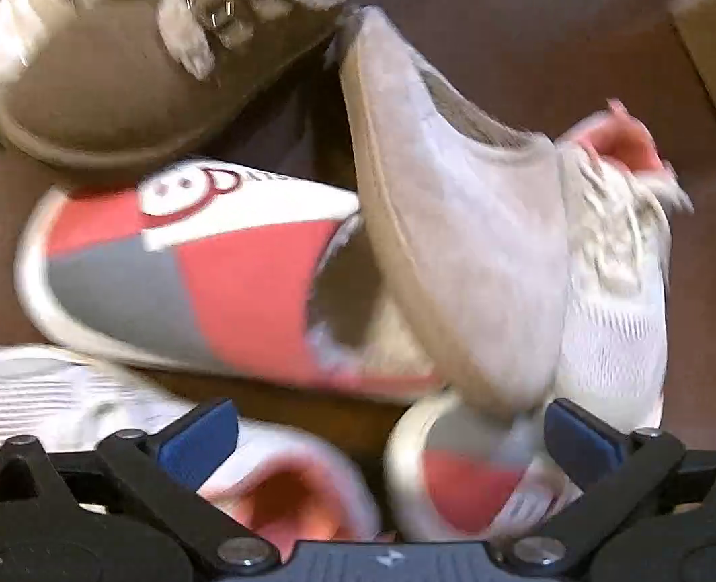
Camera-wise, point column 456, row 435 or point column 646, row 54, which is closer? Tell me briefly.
Point column 456, row 435, it seems.
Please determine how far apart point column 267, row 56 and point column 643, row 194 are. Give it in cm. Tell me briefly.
My estimate is 22.6cm.
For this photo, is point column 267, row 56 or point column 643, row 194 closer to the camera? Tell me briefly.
It looks like point column 267, row 56 is nearer.
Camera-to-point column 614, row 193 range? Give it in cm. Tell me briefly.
Looks like 27.0cm.
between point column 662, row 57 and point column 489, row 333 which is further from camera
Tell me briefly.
Point column 662, row 57 sits farther back.
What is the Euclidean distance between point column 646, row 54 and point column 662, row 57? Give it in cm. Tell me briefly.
4.5cm
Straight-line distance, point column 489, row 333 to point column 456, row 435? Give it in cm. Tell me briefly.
9.6cm
